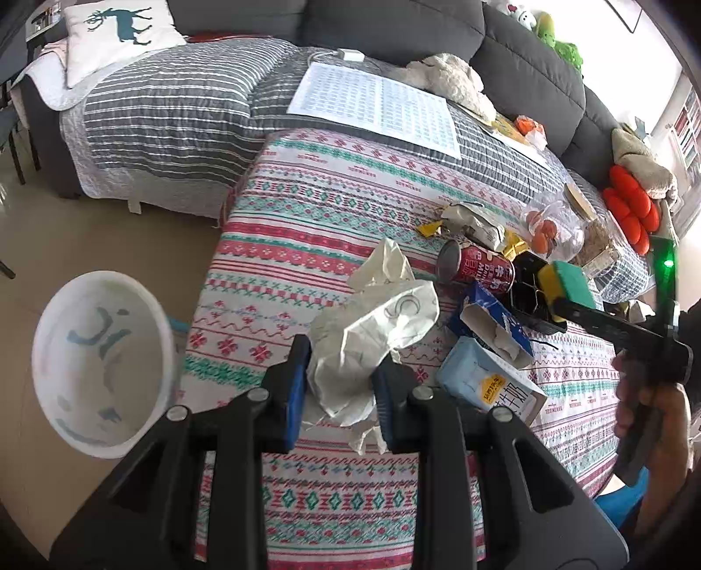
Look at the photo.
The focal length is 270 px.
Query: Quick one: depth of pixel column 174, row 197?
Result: Approx. 50.4 centimetres
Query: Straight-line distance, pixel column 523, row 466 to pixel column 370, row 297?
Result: Approx. 8.9 centimetres
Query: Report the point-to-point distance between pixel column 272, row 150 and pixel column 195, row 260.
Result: Approx. 35.5 centimetres
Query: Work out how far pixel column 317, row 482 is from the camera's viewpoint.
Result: Approx. 15.8 centimetres
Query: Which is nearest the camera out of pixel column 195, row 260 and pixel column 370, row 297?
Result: Pixel column 370, row 297
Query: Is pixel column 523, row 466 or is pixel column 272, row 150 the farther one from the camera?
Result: Pixel column 272, row 150
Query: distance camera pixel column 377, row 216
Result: Approx. 31.5 centimetres
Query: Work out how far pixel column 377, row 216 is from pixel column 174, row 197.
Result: Approx. 46.8 centimetres
